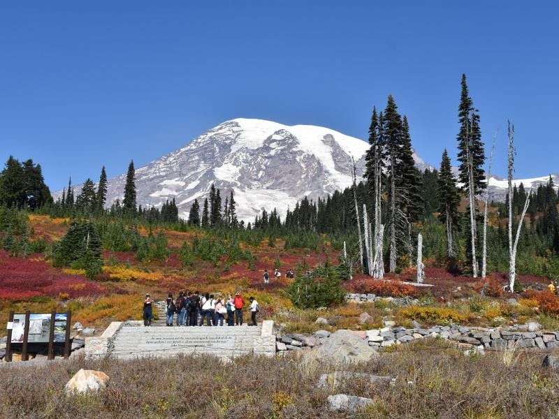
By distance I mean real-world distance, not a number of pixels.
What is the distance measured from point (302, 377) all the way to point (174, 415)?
2.41 m

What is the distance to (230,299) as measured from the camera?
21203 mm

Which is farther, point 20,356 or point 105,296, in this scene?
point 105,296

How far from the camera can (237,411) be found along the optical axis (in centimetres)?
647

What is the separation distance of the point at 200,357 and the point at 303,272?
31.6 m

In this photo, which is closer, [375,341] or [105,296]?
[375,341]

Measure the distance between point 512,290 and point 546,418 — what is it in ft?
92.7

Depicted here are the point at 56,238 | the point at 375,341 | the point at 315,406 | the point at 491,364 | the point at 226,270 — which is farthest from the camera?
the point at 56,238

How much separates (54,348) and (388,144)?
3535 cm

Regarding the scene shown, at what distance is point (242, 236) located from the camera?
78.8 meters

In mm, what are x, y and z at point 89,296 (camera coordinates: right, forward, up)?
(-11728, 27156, -5358)

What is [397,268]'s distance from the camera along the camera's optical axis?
4284cm

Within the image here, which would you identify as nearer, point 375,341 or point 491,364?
point 491,364

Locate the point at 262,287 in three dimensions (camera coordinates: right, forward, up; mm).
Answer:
(-1290, 33219, -5870)

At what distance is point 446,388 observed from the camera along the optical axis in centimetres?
696

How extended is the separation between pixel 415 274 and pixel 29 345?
32.0 meters

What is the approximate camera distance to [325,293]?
24906 mm

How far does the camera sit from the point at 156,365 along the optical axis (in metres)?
10.3

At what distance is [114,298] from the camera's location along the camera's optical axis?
26.6 metres

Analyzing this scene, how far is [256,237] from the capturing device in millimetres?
79438

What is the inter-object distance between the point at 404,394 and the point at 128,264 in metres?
40.7

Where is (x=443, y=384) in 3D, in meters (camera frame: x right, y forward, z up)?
(2.71, 7.28, -2.89)

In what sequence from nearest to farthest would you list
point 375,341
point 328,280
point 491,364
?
point 491,364 → point 375,341 → point 328,280
